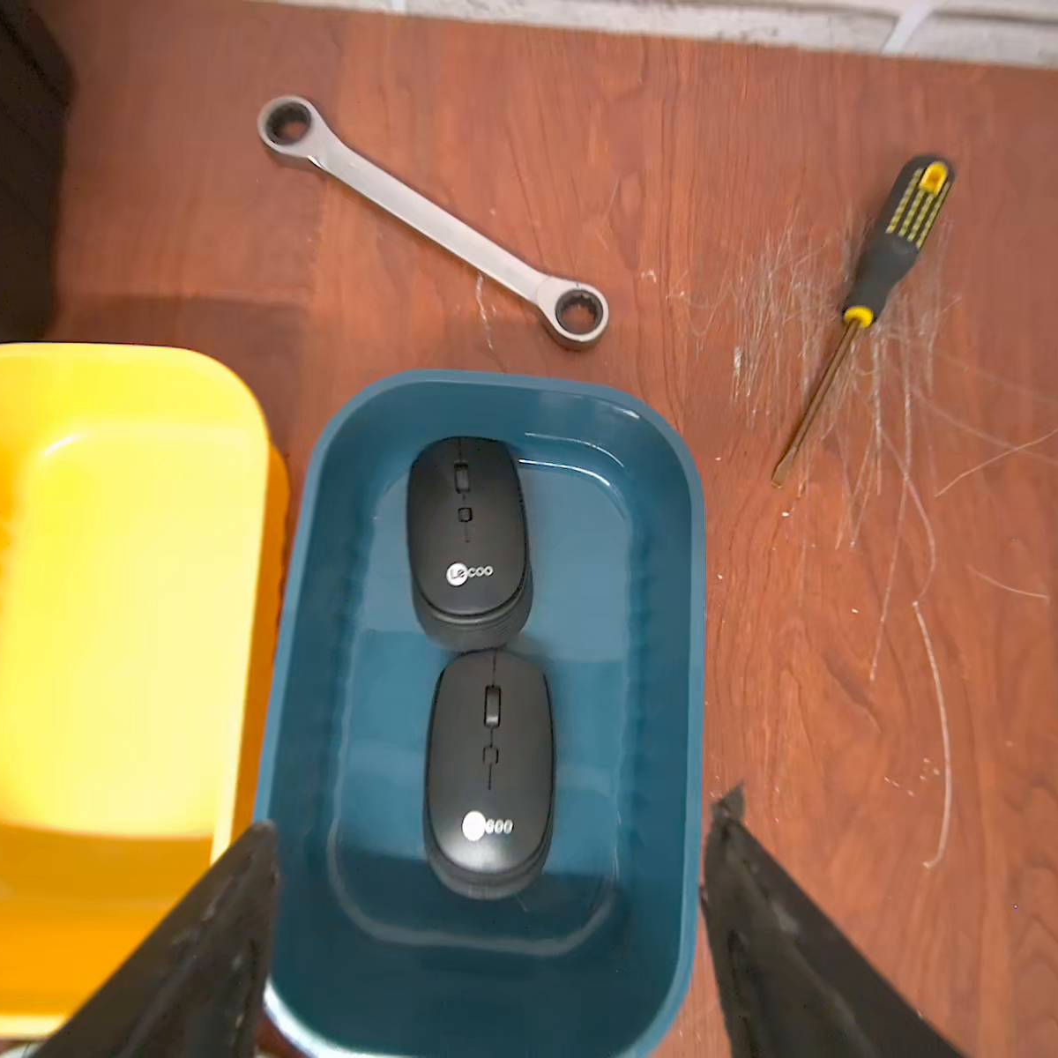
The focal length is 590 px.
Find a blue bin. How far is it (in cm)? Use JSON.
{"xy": [410, 967], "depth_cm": 26.2}
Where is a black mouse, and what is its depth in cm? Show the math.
Position in the image: (492, 714)
Endpoints: (426, 772), (553, 776)
Apparent size = sqrt((553 - 426)^2 + (776 - 772)^2) = 127 px
True size: about 5.5 cm
Distance from the camera = focal length * true size / apparent size = 590 * 5.5 / 127 = 25.6 cm
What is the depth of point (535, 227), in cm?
34.5
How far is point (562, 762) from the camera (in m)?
0.285
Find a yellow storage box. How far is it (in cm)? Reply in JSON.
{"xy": [27, 787], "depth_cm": 28.0}
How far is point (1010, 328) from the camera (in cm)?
33.5
